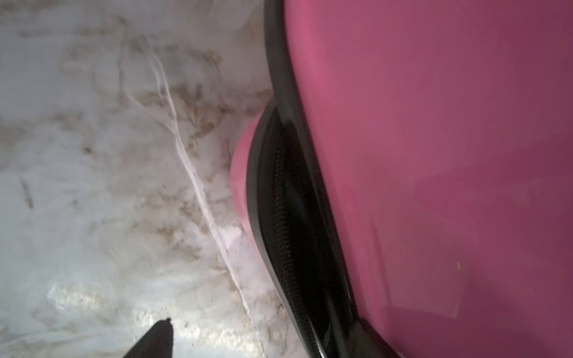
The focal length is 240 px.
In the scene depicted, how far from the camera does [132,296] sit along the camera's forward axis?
16.3 centimetres

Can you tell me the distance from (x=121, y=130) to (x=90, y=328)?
0.427ft

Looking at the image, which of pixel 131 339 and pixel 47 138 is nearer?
pixel 47 138

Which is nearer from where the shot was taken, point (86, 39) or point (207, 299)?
point (86, 39)

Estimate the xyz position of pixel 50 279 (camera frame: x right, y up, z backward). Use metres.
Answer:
(-0.154, -0.062, -0.141)

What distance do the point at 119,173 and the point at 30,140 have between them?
5.0cm

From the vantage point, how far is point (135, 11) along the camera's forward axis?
15.7cm

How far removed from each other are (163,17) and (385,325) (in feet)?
0.682

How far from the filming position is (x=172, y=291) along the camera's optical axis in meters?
0.175

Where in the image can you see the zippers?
(281, 211)

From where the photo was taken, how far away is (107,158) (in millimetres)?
153

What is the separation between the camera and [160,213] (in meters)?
0.169

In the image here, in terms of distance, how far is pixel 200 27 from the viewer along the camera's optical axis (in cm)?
17.6

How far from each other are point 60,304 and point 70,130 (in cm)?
10.8

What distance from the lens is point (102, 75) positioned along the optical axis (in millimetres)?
150

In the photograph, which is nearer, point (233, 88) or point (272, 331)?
point (233, 88)

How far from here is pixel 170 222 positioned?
0.172m

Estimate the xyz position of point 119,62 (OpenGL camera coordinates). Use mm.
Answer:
(-111, 72, -154)
